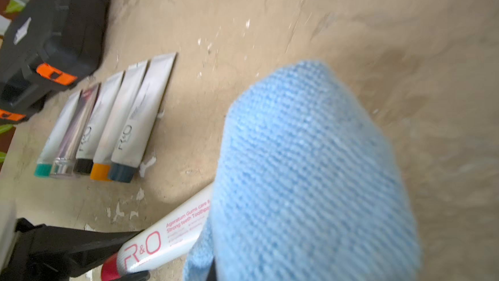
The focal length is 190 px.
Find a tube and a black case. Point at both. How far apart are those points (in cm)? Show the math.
Tube: at (134, 134), depth ≈ 23.8 cm
Black case: at (48, 54), depth ≈ 32.5 cm
Offset across the image ≈ 22.7 cm
Depth offset = 32.5 - 23.8 = 8.7 cm
Straight-line distance = √(offset across the image² + depth offset²) = √(22.7² + 8.7²) = 24.3 cm
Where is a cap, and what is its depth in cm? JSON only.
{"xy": [121, 173], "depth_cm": 22.8}
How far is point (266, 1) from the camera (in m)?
0.223
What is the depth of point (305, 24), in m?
0.192
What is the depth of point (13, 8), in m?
0.574
